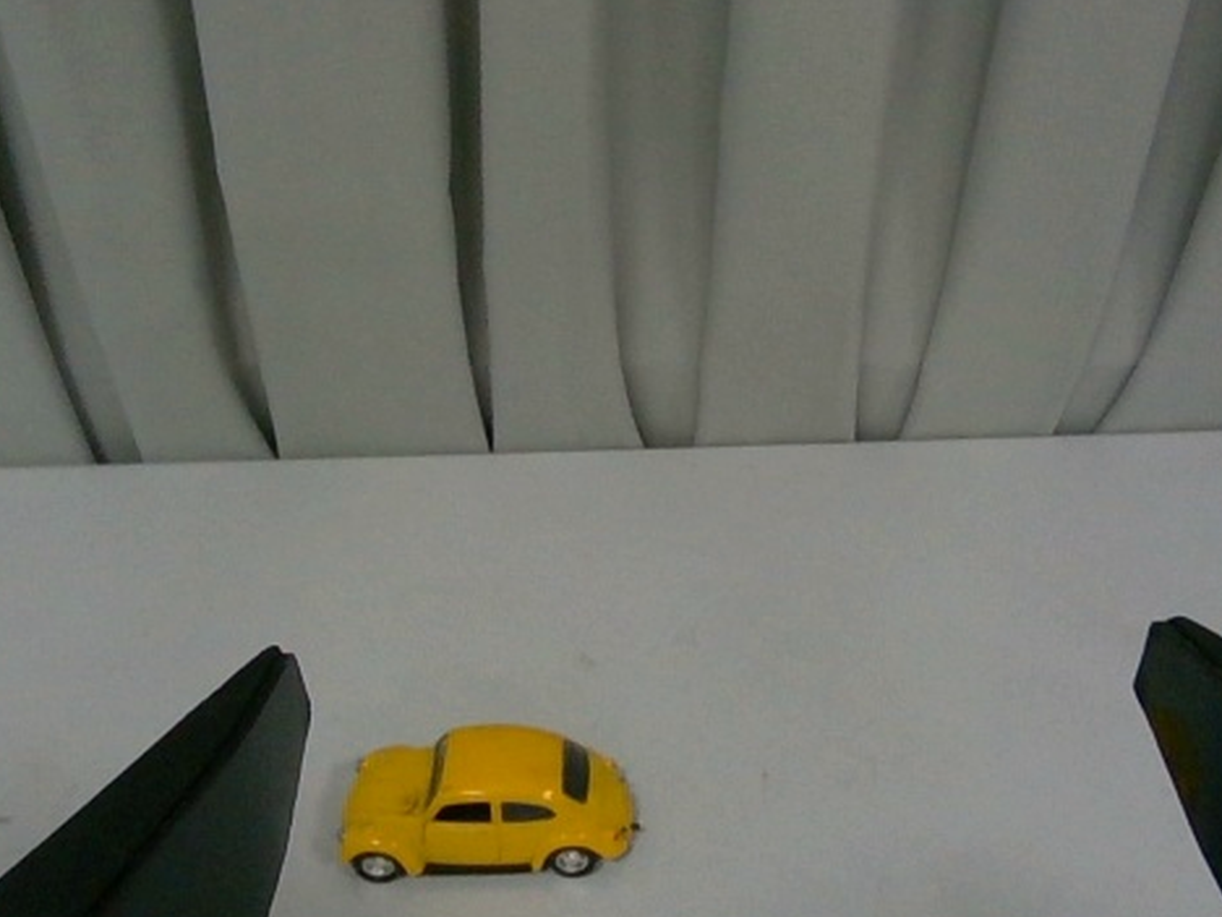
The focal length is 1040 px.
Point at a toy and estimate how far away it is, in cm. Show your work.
Position in the image: (502, 798)
Endpoints: (347, 805), (631, 798)
Apparent size = √((631 - 347)² + (805 - 798)²) = 284 px
Actual size ≈ 10.5 cm
Depth = focal length · actual size / apparent size = 1040 · 10.5 / 284 = 38.5 cm
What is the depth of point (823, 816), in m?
0.407
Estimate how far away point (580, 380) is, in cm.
58.1
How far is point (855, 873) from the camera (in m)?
0.385
